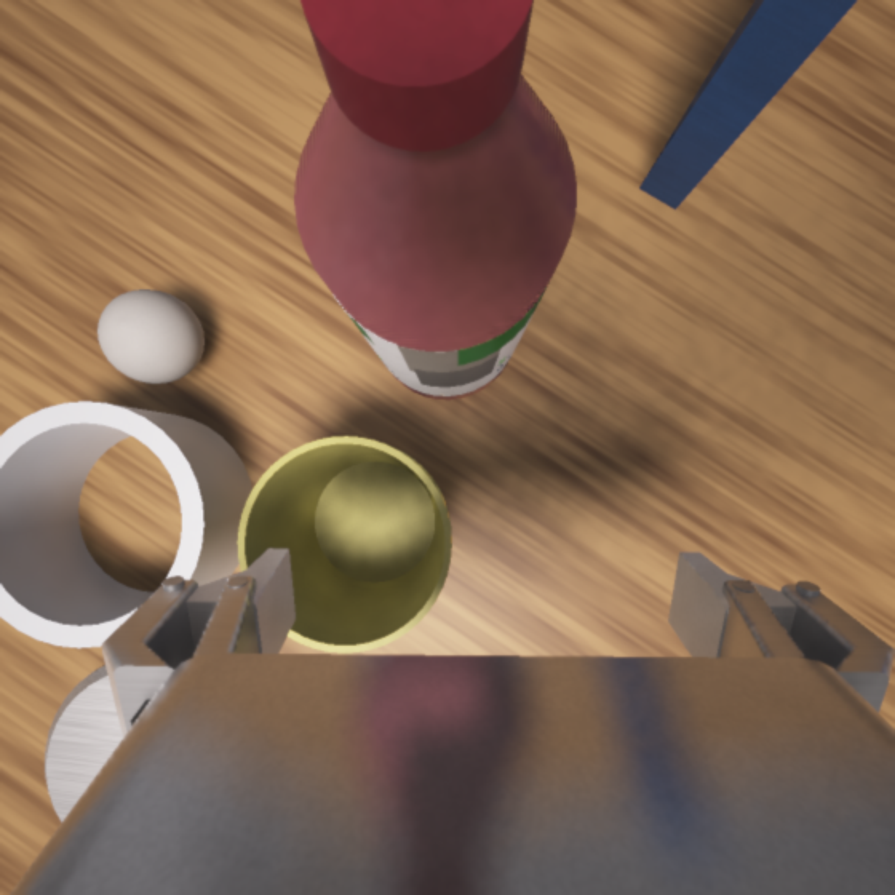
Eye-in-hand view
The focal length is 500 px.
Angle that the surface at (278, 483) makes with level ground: 88 degrees
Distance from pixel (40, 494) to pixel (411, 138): 9.0 in
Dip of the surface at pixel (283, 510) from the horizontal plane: 85 degrees
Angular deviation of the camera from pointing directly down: 2 degrees
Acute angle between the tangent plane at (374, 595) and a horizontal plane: 80 degrees
